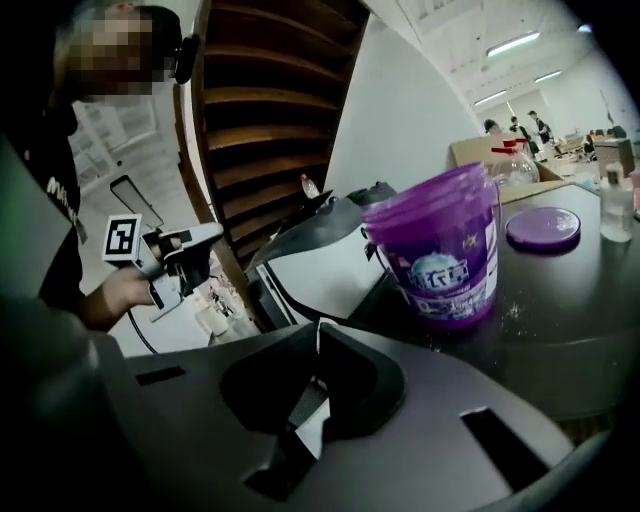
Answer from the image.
Euclidean distance the surface at (416, 133) to the surface at (282, 167) (m) = 1.164
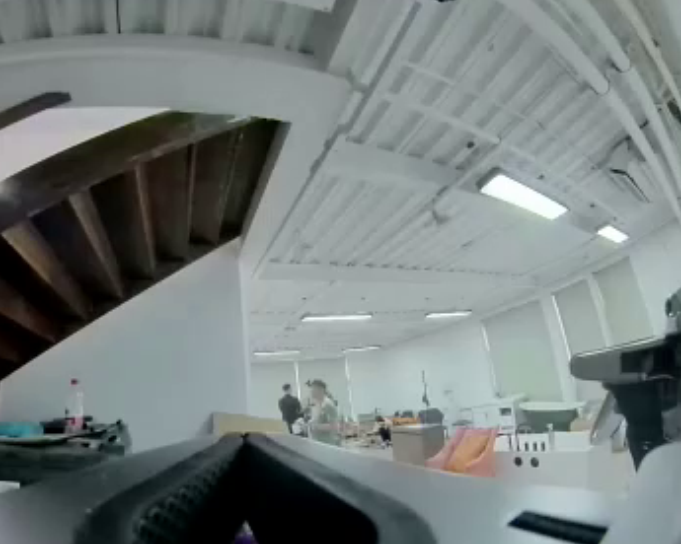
Euclidean distance the surface at (287, 20) to the surface at (178, 359) (m) = 2.032
